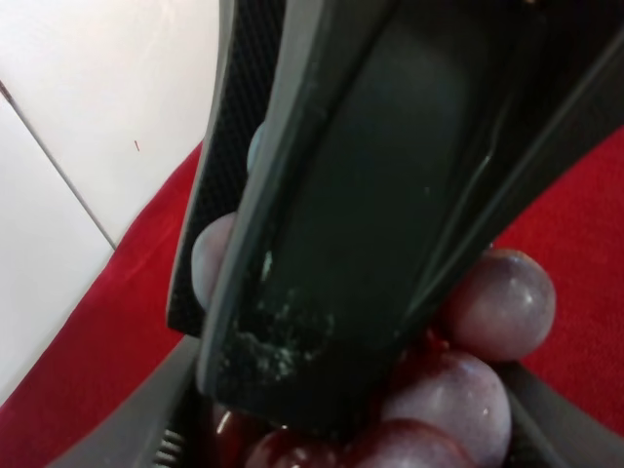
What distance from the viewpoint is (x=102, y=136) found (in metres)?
0.474

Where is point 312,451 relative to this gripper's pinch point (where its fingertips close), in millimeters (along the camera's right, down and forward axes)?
(-4, 3, -34)

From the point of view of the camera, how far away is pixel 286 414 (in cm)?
8.8

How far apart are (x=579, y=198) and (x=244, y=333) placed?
438mm

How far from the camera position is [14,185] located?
0.416m

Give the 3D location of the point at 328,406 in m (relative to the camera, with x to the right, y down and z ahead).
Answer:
(0.002, 0.025, 0.089)

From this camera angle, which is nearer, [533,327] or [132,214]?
[533,327]

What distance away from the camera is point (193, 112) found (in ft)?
1.847

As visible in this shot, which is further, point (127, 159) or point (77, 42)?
point (127, 159)

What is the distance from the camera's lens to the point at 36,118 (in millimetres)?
418

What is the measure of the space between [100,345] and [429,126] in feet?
1.417

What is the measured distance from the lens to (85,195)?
0.474m

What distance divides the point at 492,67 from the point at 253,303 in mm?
42

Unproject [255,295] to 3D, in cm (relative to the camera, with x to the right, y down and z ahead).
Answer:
(-0.8, 0.8, 8.0)

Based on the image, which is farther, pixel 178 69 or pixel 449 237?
pixel 178 69

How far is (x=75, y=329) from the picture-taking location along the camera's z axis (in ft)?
1.534

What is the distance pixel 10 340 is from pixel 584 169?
0.462 m

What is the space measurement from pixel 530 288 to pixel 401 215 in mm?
28

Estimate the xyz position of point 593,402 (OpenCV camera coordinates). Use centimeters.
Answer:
(17.0, 10.2, 36.7)

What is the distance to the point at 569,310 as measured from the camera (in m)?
0.405

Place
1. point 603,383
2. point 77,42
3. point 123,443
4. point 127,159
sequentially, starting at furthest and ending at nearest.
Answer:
point 127,159 → point 77,42 → point 603,383 → point 123,443

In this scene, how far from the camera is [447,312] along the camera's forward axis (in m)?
0.093

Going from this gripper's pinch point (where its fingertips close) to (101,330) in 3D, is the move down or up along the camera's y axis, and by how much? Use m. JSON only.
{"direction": "down", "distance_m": 0.045}

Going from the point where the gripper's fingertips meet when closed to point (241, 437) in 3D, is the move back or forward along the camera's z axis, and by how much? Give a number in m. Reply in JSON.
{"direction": "back", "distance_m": 0.023}

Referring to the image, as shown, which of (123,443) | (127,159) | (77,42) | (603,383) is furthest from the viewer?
(127,159)

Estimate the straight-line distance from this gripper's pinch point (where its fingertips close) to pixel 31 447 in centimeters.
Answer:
37.2

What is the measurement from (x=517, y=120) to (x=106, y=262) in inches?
19.18
